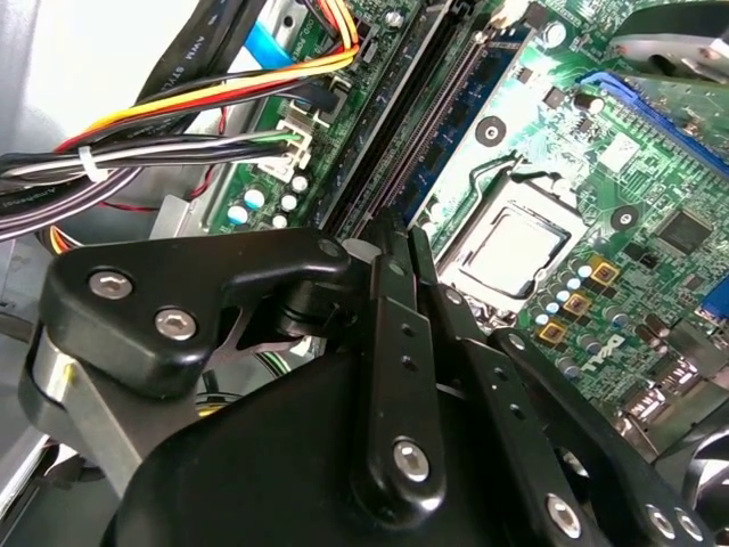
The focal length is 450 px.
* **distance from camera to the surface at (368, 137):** 14.8cm
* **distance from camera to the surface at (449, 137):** 16.5cm
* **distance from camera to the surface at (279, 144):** 14.3cm
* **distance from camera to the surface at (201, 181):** 18.8cm
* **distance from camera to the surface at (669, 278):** 21.2cm
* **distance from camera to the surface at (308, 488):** 6.3cm
